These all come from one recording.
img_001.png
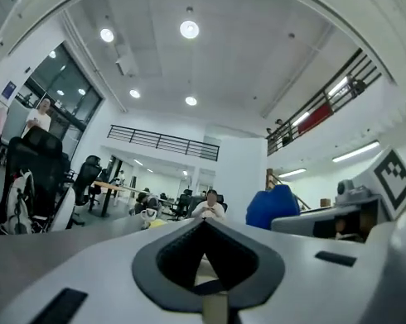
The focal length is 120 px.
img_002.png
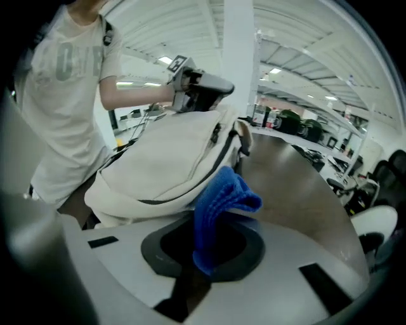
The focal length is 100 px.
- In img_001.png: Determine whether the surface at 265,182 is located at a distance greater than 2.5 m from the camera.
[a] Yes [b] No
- b
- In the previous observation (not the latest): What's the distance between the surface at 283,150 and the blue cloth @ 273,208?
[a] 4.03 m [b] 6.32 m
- a
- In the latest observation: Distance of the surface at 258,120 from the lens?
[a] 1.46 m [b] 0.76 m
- b
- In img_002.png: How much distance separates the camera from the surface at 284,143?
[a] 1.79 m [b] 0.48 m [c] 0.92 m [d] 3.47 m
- b
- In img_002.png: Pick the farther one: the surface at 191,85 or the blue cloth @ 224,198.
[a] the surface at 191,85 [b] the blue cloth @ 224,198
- a
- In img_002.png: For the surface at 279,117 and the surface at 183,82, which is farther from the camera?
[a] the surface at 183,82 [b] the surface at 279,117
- b
